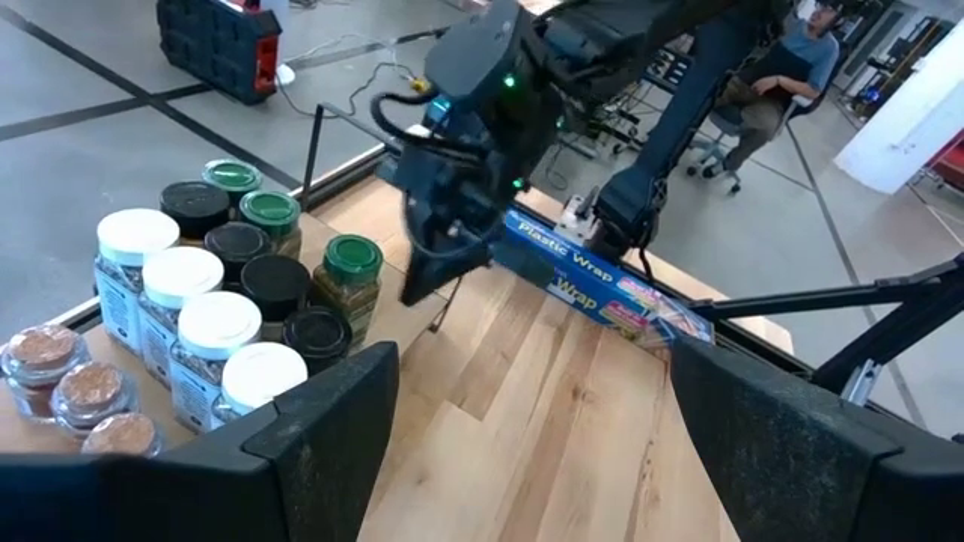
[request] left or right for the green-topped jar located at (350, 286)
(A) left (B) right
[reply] (A)
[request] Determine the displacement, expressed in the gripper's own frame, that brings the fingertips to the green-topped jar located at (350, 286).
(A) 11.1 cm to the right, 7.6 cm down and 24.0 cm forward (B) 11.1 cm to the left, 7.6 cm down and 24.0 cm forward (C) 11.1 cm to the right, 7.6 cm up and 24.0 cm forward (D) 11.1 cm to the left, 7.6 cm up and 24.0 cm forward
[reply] (B)
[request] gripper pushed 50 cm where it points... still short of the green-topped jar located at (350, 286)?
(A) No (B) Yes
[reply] (A)
